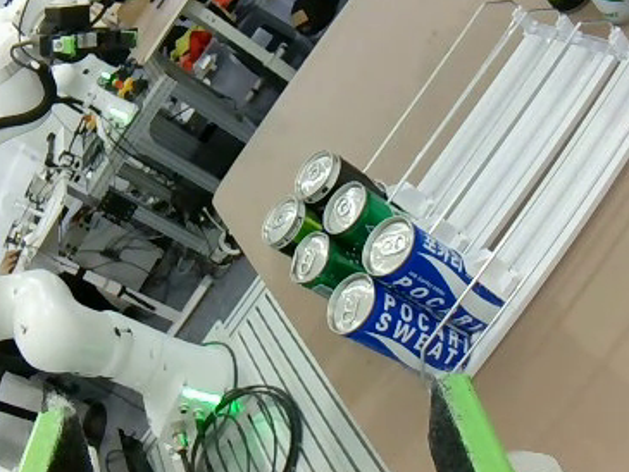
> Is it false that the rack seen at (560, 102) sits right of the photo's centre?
no
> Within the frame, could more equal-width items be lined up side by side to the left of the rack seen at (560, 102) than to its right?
yes
